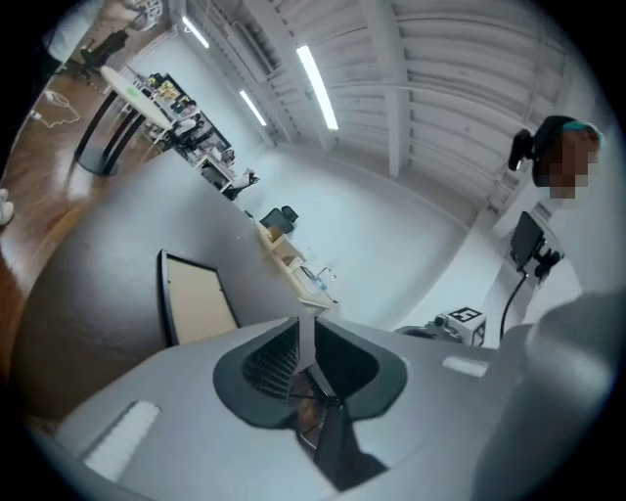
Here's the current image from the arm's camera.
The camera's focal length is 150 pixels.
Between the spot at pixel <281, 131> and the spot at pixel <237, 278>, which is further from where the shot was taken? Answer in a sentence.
The spot at pixel <281, 131> is further away.

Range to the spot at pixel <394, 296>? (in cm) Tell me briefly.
Approximately 124 cm.

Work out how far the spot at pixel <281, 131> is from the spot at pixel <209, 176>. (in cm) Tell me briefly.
Estimated: 236 cm.

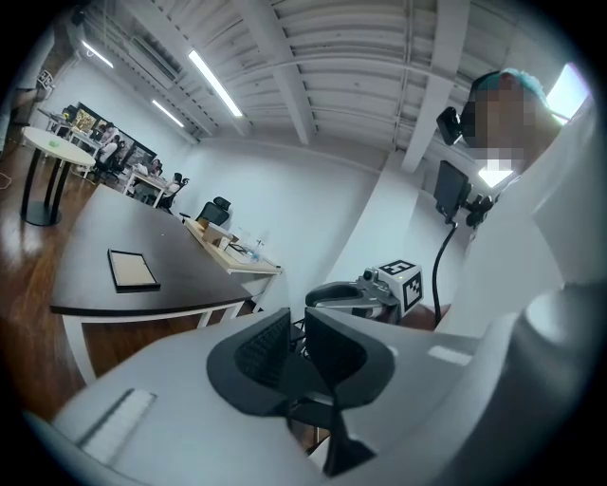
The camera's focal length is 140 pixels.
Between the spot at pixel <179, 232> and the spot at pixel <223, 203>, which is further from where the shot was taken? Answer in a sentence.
The spot at pixel <223, 203> is further away.

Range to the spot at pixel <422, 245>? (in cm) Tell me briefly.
Approximately 124 cm.

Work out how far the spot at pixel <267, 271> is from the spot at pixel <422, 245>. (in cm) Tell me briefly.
Estimated: 158 cm.

